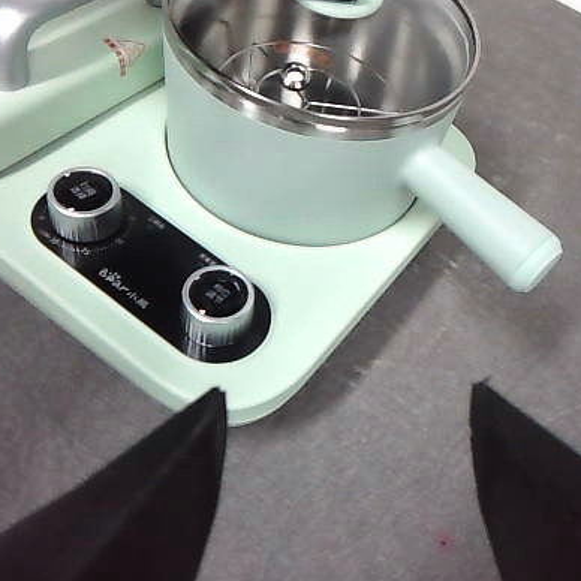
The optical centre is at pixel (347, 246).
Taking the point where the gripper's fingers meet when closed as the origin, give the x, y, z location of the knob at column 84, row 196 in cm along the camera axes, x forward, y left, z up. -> (20.1, 12.7, 5.3)
